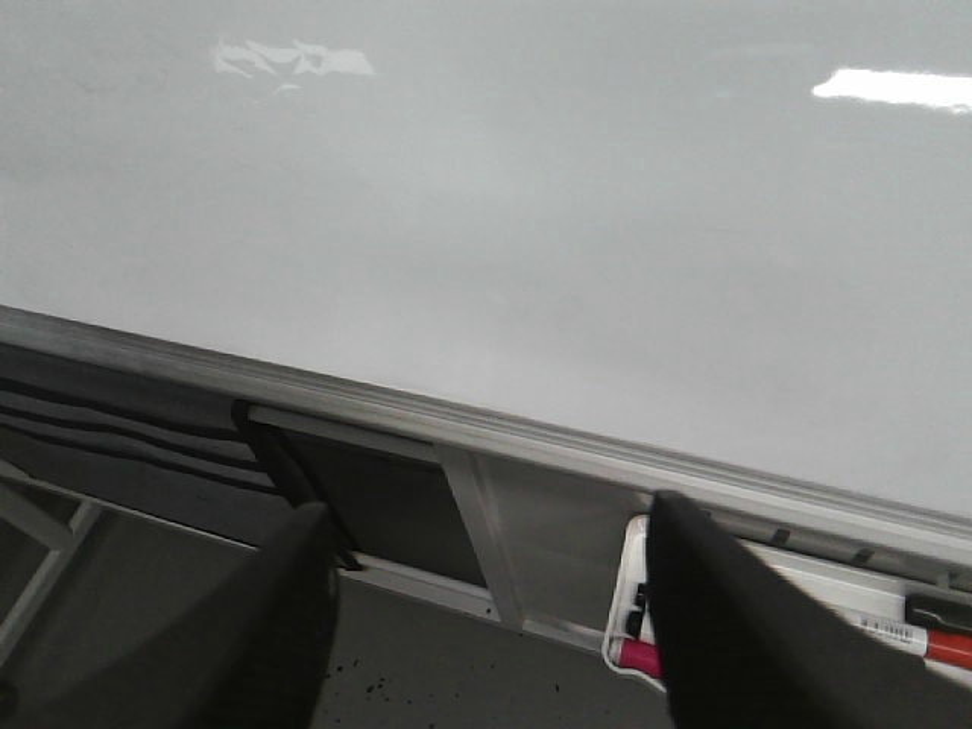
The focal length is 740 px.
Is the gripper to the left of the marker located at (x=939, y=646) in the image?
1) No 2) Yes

2

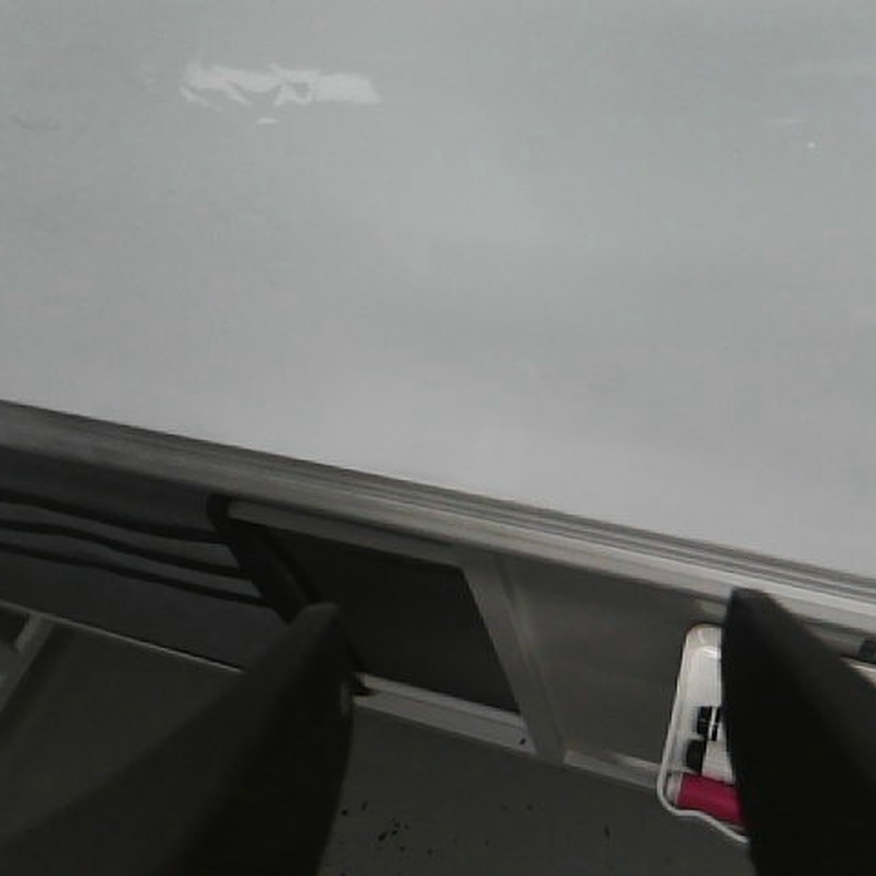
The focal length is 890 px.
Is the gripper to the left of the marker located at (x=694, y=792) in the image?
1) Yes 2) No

1

